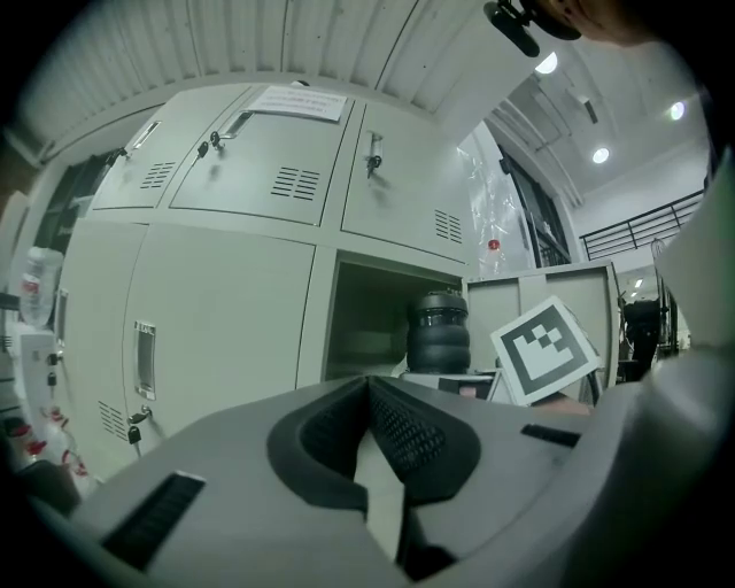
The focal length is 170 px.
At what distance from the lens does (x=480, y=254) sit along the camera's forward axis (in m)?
0.44

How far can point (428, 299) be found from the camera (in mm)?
220

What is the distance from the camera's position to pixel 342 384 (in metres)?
0.10

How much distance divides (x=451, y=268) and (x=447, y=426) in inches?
12.13

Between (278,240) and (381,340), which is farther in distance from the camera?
(381,340)

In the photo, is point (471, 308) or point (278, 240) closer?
point (278, 240)

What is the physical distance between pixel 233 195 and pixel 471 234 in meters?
0.47

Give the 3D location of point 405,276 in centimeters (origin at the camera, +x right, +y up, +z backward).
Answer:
(7.6, 3.3, -33.7)

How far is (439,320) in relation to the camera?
212mm

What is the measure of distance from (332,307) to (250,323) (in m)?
0.11

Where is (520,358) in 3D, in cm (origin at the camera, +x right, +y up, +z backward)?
(11.6, -5.0, -10.1)

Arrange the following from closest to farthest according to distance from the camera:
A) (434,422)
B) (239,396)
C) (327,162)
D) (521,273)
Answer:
(434,422), (239,396), (521,273), (327,162)

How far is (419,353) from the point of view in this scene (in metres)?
0.21

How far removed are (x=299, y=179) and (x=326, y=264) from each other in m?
0.16

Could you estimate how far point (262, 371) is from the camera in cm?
19.3

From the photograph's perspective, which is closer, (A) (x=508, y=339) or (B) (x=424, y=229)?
(A) (x=508, y=339)

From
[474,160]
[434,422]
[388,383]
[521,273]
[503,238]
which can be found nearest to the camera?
[434,422]

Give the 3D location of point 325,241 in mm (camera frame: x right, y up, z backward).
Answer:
(-61, 75, -245)

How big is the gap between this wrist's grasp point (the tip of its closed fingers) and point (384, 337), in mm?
595

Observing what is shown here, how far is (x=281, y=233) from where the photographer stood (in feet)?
0.74

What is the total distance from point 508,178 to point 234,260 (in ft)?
8.37

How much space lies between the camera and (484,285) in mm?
295

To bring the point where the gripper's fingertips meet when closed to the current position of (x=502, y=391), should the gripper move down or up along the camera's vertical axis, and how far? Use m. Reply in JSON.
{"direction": "down", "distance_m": 0.029}

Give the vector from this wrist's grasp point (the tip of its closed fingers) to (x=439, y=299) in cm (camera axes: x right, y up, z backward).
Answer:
(8.5, 4.5, -10.6)

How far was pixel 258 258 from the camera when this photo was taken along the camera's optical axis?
0.695 feet

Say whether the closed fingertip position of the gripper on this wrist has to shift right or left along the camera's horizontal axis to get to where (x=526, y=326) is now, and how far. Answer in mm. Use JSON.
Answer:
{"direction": "right", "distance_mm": 118}

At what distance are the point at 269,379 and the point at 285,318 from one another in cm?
8.4
